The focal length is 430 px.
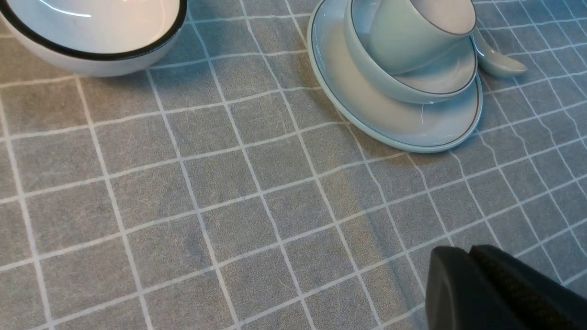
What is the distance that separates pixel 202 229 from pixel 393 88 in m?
0.184

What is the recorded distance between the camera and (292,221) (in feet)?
1.032

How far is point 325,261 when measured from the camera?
311 millimetres

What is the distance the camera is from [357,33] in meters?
0.374

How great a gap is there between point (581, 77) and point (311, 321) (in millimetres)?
477

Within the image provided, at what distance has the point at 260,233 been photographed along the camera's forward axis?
11.88 inches

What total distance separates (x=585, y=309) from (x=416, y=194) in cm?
28.9

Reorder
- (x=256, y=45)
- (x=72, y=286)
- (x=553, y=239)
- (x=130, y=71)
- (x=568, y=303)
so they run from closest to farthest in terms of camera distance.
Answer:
(x=568, y=303), (x=72, y=286), (x=130, y=71), (x=256, y=45), (x=553, y=239)

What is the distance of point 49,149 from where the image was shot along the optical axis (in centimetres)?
27.5

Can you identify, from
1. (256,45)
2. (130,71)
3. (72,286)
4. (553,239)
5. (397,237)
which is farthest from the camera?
(553,239)

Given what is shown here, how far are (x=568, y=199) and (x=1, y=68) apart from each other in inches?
19.66

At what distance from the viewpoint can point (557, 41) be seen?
21.81 inches

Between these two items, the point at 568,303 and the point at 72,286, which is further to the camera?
the point at 72,286

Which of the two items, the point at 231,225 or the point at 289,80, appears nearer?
the point at 231,225

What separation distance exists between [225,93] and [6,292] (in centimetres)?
19.3

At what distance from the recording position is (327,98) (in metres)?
0.378

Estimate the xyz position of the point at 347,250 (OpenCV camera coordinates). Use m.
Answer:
(0.040, 0.063, 0.320)

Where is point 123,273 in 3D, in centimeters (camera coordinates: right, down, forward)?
(-10.2, 6.5, 26.0)

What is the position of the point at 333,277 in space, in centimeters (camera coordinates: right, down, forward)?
(2.9, 8.0, 30.8)

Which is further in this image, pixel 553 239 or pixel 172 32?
pixel 553 239

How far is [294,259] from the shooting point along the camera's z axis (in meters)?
0.303

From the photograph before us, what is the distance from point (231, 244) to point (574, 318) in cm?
23.2

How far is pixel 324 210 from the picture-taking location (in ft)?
1.073
